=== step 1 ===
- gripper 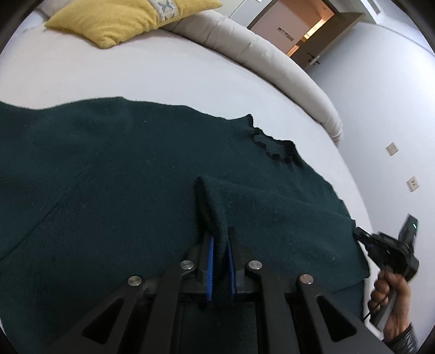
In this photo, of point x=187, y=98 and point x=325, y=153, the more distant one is point x=325, y=153.
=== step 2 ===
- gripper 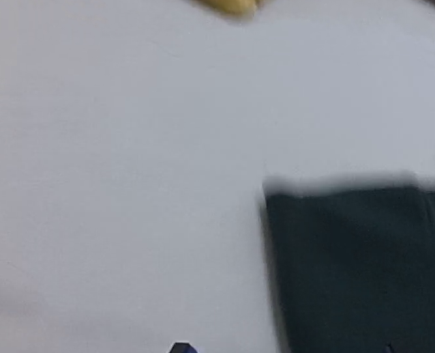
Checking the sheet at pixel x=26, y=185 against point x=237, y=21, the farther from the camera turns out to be point x=237, y=21.
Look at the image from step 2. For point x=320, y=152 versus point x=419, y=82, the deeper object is point x=419, y=82.
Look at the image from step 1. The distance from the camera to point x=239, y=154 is 0.176 m.
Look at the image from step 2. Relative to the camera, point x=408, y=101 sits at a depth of 0.280 m.
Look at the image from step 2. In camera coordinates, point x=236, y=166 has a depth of 0.197 m.
